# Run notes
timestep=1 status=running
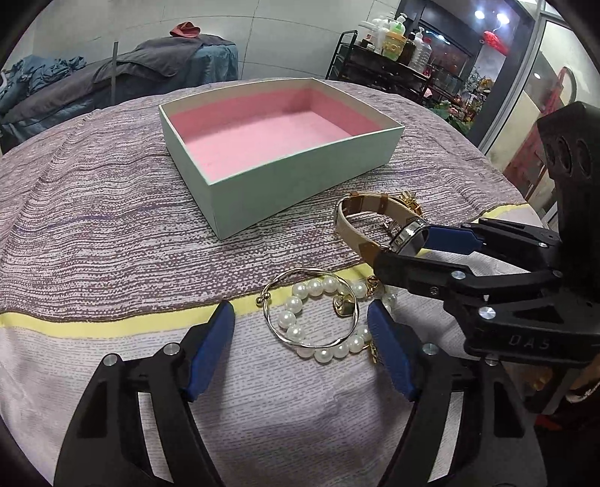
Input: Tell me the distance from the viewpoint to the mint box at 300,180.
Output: approximately 155 mm
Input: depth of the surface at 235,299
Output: approximately 124 mm
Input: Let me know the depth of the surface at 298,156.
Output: approximately 134 mm
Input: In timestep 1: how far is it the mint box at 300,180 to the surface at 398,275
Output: approximately 89 mm
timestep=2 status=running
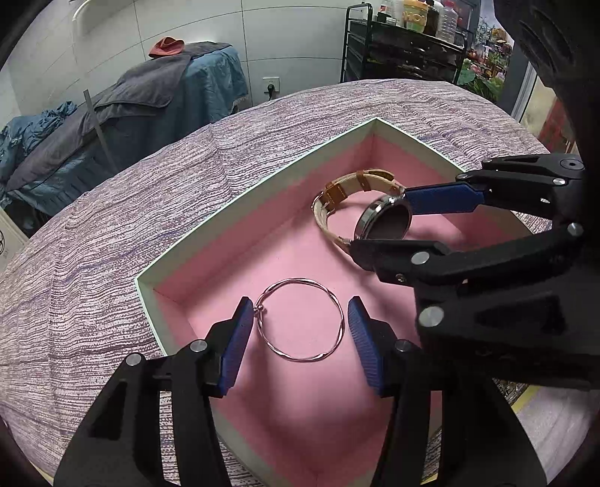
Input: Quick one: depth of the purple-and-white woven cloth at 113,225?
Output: approximately 184 mm
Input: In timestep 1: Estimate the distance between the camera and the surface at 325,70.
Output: approximately 1053 mm
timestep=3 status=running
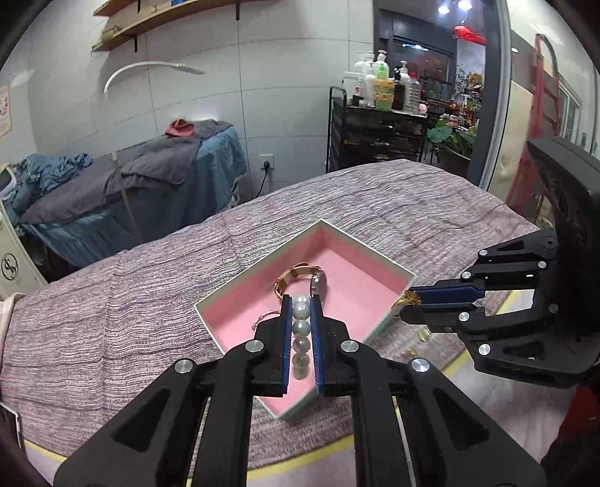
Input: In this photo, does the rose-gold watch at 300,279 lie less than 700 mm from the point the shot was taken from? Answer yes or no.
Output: yes
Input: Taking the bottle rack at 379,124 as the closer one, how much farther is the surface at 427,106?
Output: approximately 2629 mm
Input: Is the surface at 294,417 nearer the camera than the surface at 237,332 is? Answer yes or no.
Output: yes
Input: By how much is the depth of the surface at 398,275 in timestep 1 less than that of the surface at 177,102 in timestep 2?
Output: 390 mm
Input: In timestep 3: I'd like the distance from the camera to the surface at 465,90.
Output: approximately 2875 mm
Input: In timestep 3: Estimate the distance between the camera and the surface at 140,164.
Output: approximately 634 mm
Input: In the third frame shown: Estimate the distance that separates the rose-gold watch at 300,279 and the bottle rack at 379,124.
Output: approximately 735 mm
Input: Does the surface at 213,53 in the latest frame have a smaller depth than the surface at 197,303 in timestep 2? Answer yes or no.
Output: no
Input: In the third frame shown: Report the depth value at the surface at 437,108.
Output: approximately 3400 mm
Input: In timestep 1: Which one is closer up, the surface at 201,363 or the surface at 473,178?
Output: the surface at 201,363
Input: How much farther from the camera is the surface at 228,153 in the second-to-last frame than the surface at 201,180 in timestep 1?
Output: 102 mm
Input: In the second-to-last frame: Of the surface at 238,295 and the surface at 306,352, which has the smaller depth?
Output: the surface at 306,352
